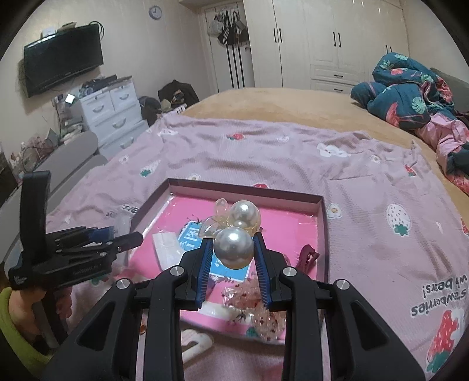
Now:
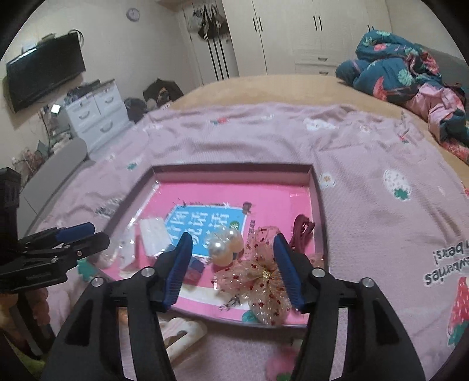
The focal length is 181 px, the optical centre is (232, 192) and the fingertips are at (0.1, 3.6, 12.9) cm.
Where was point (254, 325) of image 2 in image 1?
[255, 340]
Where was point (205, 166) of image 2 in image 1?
[220, 185]
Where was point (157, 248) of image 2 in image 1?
[171, 263]
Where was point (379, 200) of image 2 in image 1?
[380, 235]
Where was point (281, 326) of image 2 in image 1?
[277, 342]
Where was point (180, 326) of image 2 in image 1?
[191, 337]
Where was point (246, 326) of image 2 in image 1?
[248, 340]
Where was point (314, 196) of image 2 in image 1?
[321, 227]
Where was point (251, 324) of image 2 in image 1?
[252, 339]
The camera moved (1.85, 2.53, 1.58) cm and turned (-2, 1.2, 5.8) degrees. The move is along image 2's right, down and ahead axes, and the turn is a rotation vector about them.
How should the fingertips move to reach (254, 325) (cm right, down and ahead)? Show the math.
In image 1: (255, 340)
Lens distortion: too large to triangulate
Estimated depth ≈ 11.9 cm
Right of the camera ≈ 1.8 cm
Down from the camera ≈ 11.1 cm
From the fingertips = (right, down, depth) − fingertips = (1.8, 11.1, 11.9) − (0.1, 3.6, 12.9) = (1.7, 7.5, -1.0) cm
Between the fingers? no
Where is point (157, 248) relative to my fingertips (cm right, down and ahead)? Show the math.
In image 1: (171, 263)
Lens distortion: too large to triangulate
Estimated depth ≈ 21.4 cm
Right of the camera ≈ -9.9 cm
Down from the camera ≈ 7.4 cm
From the fingertips = (right, down, depth) − fingertips = (-9.9, 7.4, 21.4) − (0.1, 3.6, 12.9) = (-10.0, 3.8, 8.5) cm
Between the fingers? no
